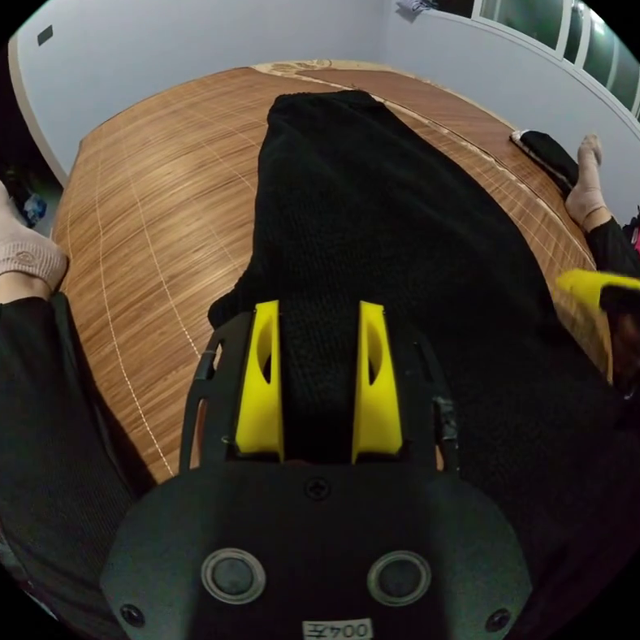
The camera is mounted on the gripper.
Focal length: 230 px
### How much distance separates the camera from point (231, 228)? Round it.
About 10 in

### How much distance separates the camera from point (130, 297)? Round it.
About 8 in

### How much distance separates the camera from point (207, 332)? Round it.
About 8 in

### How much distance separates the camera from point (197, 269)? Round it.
About 9 in

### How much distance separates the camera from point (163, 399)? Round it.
About 7 in

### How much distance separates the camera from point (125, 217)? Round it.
About 10 in

